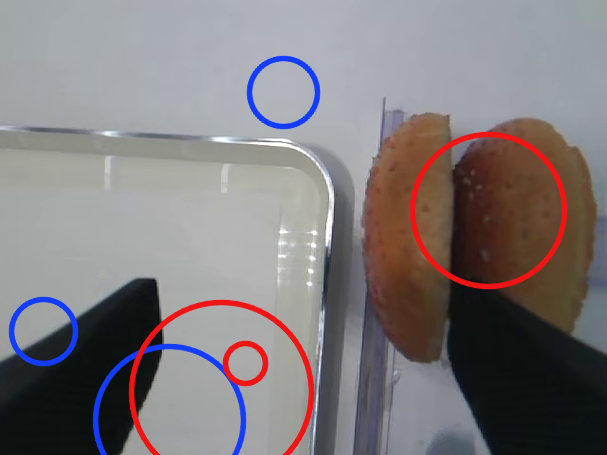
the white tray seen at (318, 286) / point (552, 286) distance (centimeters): 12.9
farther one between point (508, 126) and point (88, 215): point (88, 215)
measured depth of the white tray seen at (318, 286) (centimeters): 24.6
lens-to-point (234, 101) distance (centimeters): 25.7
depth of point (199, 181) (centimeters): 25.9
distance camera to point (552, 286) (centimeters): 13.6
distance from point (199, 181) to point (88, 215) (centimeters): 7.0
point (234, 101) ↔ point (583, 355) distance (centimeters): 21.5
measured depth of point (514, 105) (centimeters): 23.0
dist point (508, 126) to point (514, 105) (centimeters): 7.6
